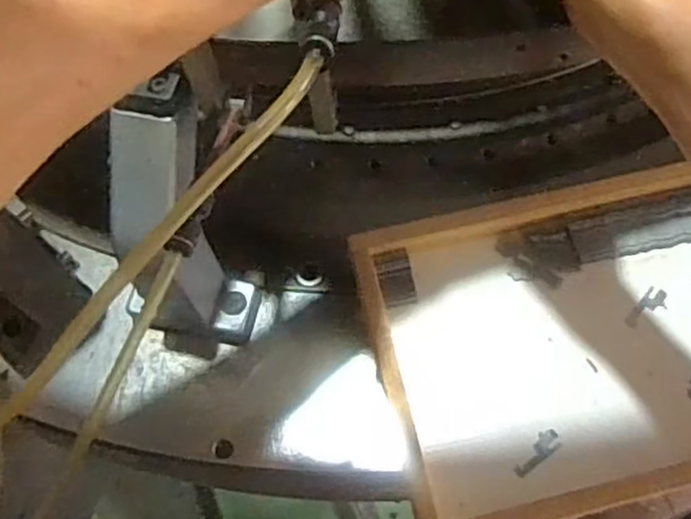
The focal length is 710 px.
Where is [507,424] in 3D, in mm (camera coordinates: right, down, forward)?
(99, 101, 427)

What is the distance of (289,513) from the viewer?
4.250 ft

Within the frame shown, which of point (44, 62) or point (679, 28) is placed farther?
point (679, 28)

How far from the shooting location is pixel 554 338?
451 millimetres

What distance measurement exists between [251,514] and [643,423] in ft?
3.286

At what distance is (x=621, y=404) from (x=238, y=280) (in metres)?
0.256

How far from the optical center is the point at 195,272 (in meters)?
0.439

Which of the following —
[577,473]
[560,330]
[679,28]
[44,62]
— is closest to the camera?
[44,62]

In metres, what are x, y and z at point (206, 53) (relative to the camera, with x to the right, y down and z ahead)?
(-0.065, -0.096, 0.343)

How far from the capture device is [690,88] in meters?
0.258

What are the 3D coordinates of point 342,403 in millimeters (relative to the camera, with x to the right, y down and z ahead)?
(-2, 102, 505)

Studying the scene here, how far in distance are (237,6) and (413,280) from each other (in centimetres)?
25.7

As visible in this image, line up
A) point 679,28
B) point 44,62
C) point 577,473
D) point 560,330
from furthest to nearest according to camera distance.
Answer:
point 560,330
point 577,473
point 679,28
point 44,62

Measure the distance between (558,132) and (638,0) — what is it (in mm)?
258

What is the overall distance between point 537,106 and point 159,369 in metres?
0.325

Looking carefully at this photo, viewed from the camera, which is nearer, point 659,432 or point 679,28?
point 679,28

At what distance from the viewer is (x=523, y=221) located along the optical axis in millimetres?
476

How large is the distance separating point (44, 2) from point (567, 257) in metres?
0.354

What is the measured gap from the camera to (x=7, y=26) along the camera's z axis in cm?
21.3

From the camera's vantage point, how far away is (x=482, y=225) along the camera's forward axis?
0.479 meters

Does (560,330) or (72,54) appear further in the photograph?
(560,330)

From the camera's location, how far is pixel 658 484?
38.7cm

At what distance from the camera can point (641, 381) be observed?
1.426 ft
